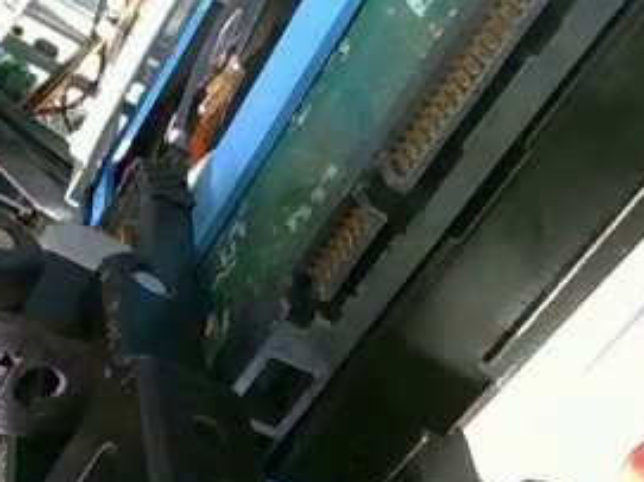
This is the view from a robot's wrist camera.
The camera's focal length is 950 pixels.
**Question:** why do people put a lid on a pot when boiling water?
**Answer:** It traps heat so the water boils faster.

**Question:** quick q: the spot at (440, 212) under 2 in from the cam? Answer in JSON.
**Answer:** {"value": false}

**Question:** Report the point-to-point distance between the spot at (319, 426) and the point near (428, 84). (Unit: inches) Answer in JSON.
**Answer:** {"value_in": 1.7}

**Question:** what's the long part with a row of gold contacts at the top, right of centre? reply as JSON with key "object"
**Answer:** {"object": "connector slot"}

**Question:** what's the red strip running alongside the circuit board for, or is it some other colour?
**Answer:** It's blue, not red; purpose unclear

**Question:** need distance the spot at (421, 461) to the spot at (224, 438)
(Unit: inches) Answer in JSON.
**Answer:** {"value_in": 1.3}

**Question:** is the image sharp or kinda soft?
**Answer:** Soft and a bit blurry

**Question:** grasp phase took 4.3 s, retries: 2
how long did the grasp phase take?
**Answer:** 4.3 s

